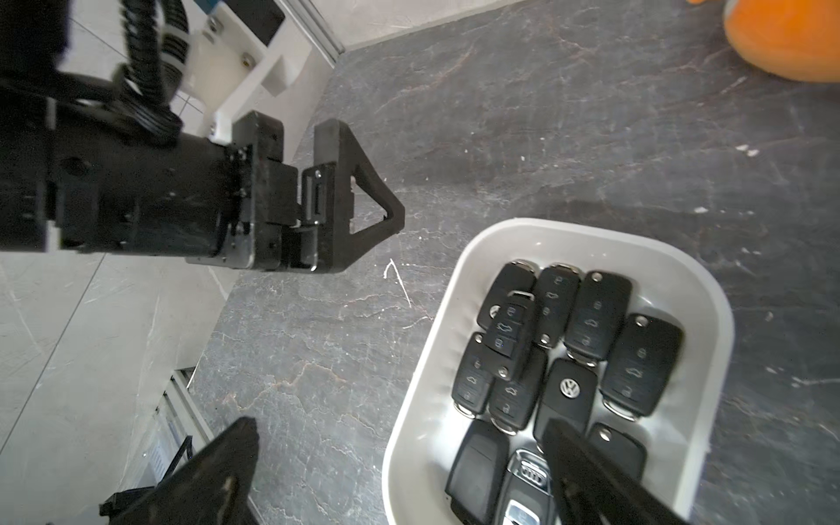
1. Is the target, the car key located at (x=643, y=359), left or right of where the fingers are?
right
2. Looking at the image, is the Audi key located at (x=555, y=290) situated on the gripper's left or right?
right
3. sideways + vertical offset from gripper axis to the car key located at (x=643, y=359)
16.4cm right, 5.9cm down
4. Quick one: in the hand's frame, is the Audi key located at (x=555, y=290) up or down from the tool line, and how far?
4.2cm down
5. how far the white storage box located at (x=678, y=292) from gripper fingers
20.3cm
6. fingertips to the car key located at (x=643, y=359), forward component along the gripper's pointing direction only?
9.2cm
